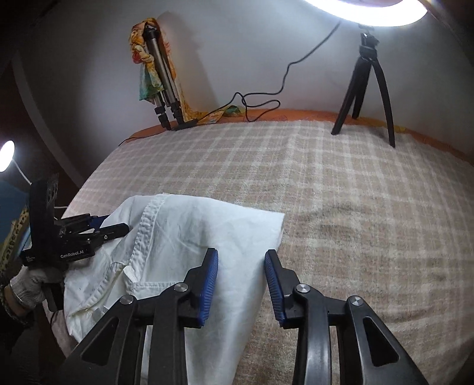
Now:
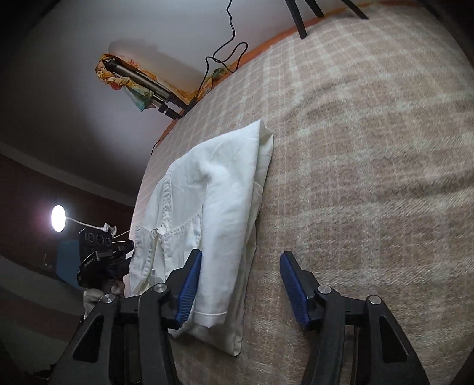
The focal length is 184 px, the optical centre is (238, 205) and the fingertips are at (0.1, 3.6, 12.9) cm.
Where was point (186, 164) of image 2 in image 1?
[184, 213]
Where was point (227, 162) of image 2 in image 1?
[240, 244]
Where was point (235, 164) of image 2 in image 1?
[250, 255]
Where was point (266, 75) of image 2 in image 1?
[290, 154]
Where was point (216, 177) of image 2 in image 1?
[222, 255]
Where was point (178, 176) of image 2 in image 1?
[168, 221]
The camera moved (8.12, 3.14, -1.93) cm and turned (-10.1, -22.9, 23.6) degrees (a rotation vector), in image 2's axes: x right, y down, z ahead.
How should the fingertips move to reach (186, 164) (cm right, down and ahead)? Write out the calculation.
Match in image 1: (184, 213)
Lens distortion: small
Corrected for the turn = (184, 213) rotated by (10.1, 22.9, -23.6) degrees = (258, 187)
Shift in x = 258 - 186 = 72 px
Pixels from centre = 258 - 238 = 20 px
Depth = (focal length × move right - pixels from centre × move ahead) / shift = (184 × 8.12 - 20 × (-1.93)) / 72 = (1494.08 - (-38.6)) / 72 = 1532.68 / 72 = 21.3 cm
Right of the camera ≈ -6.3 cm
Down from the camera ≈ -5.0 cm
Offset = (right, down, depth) - fingertips = (-6.3, -5.0, 21.3) - (0.1, 3.6, 12.9) = (-6.4, -8.6, 8.4) cm
Would the fingertips close on that exact spot? no
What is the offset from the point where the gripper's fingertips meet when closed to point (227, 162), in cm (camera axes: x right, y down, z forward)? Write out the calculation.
Match in image 1: (240, 244)
Lens distortion: small
Corrected for the turn = (240, 244) rotated by (10.1, 22.9, -23.6) degrees = (326, 193)
Shift in x = 326 - 227 = 99 px
Pixels from centre = 326 - 238 = 88 px
Depth = (focal length × move right - pixels from centre × move ahead) / shift = (184 × 8.12 - 88 × (-1.93)) / 99 = (1494.08 - (-169.84)) / 99 = 1663.92 / 99 = 16.8 cm
Right of the camera = (x - centre x) × depth / focal length = (227 - 238) × 16.8 / 184 = -1.0 cm
Down from the camera = (y - centre y) × depth / focal length = (162 - 205) × 16.8 / 184 = -3.9 cm
Offset = (right, down, depth) - fingertips = (-1.0, -3.9, 16.8) - (0.1, 3.6, 12.9) = (-1.1, -7.5, 3.9) cm
Would the fingertips close on that exact spot? no
